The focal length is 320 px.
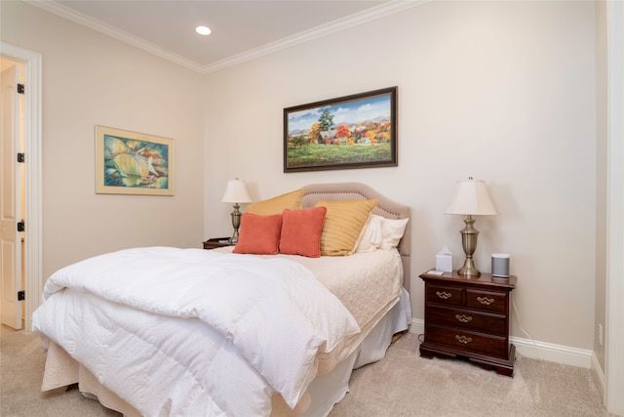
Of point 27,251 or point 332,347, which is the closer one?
point 332,347

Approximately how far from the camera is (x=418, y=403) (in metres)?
1.77

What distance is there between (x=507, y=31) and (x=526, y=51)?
0.71ft

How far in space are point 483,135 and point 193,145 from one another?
3371mm

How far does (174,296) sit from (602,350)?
2427 mm

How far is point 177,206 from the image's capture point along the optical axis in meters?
4.04

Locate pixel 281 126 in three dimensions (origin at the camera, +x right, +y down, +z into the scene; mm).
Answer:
(-353, -941, 3693)

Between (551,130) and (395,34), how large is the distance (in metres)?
1.55

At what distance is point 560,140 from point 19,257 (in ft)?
14.7

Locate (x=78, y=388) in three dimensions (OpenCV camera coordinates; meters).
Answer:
(-1.38, 1.06, 1.90)

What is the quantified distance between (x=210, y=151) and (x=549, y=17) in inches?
146

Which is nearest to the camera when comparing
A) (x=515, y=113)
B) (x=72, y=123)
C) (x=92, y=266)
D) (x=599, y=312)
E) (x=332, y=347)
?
(x=332, y=347)

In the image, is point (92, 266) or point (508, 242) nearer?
point (92, 266)

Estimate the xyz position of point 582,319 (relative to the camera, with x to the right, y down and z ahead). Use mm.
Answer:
(1879, 772, 2232)

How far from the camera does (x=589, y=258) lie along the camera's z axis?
2.21m

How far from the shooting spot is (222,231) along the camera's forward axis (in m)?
4.20

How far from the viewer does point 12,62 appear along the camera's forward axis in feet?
10.5

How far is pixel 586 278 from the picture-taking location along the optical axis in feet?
7.30

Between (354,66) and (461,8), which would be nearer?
(461,8)

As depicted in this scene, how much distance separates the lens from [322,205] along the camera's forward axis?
2.96 metres

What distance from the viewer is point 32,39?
2.81m

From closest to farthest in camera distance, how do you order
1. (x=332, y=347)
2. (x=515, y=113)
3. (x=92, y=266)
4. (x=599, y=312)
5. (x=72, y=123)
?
(x=332, y=347) < (x=92, y=266) < (x=599, y=312) < (x=515, y=113) < (x=72, y=123)

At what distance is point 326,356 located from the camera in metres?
1.32
